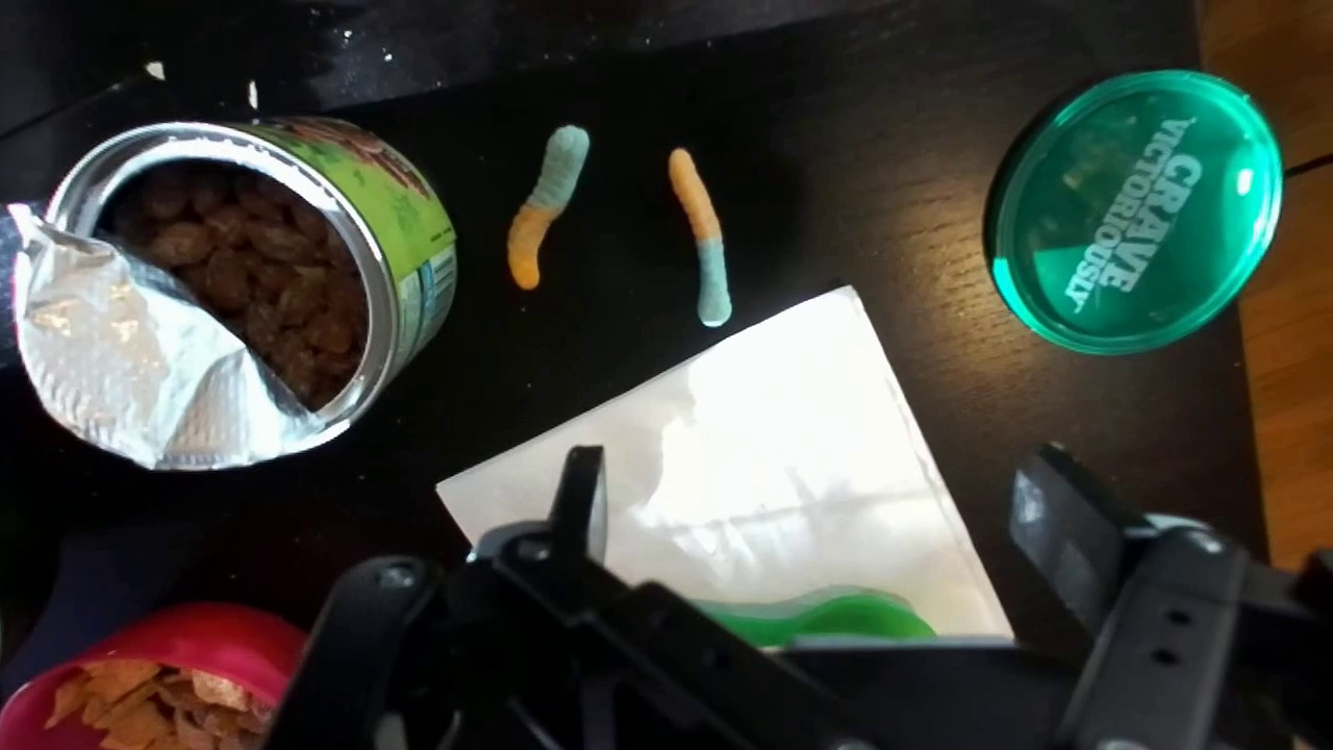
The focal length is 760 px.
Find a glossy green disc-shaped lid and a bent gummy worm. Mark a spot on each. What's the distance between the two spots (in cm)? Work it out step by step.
Glossy green disc-shaped lid: at (1136, 201), depth ≈ 23.6 cm
Bent gummy worm: at (567, 147), depth ≈ 22.8 cm
Difference in the image plane ≈ 17.5 cm
Depth difference = 23.6 − 22.8 = 0.8 cm
Total distance = √(difference in the image plane² + depth difference²) = √(17.5² + 0.8²) = 17.5 cm
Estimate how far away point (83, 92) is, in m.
0.23
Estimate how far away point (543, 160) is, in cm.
23.8
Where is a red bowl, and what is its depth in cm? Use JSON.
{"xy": [229, 642], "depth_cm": 26.7}
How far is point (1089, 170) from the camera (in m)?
0.23
